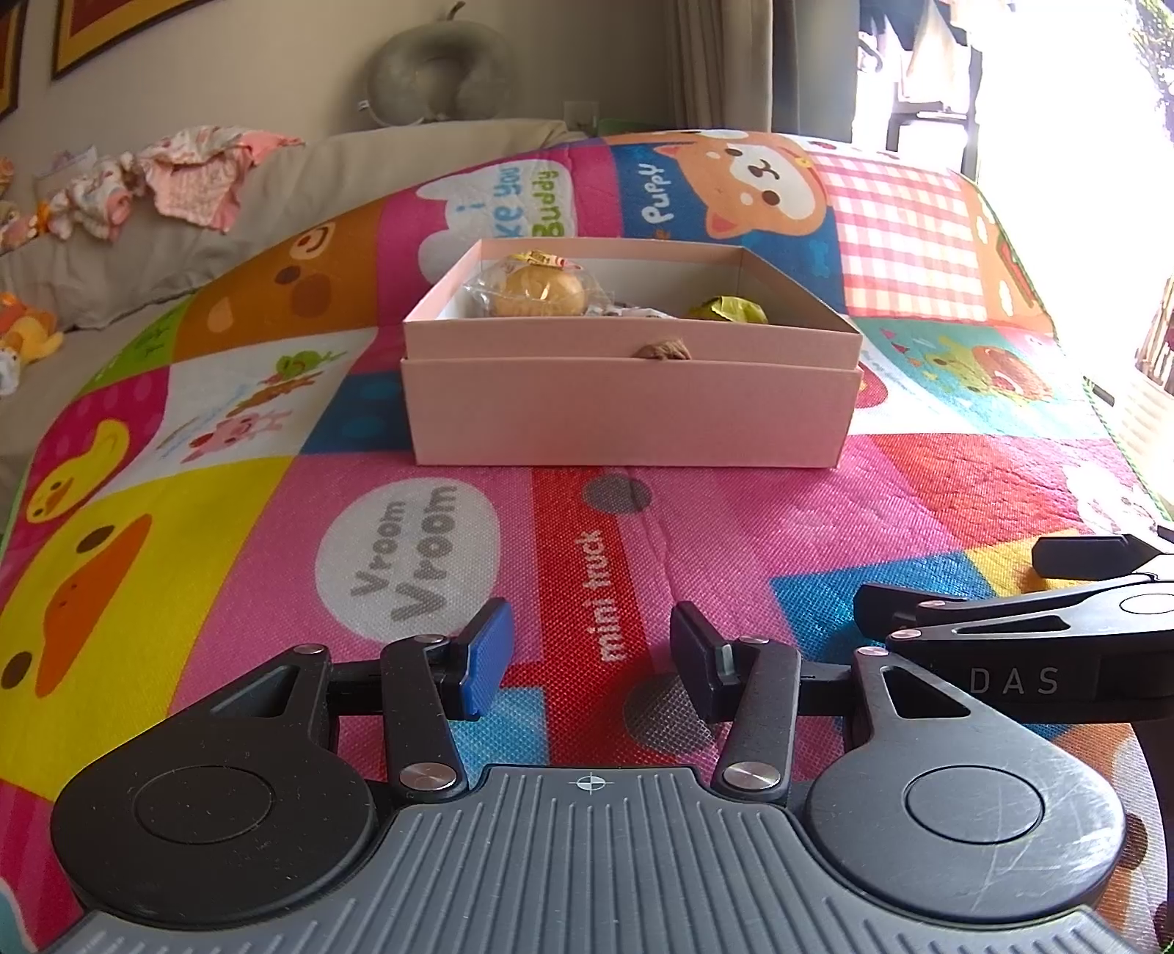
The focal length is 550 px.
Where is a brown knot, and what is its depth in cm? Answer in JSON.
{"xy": [664, 351], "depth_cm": 21.0}
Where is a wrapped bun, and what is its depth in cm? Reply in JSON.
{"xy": [539, 293], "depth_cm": 30.2}
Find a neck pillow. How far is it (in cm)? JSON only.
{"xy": [439, 66], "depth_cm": 89.5}
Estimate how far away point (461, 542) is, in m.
0.20
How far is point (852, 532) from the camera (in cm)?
21.0
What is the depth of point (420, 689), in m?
0.08
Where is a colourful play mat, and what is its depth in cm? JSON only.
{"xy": [771, 529], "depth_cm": 21.0}
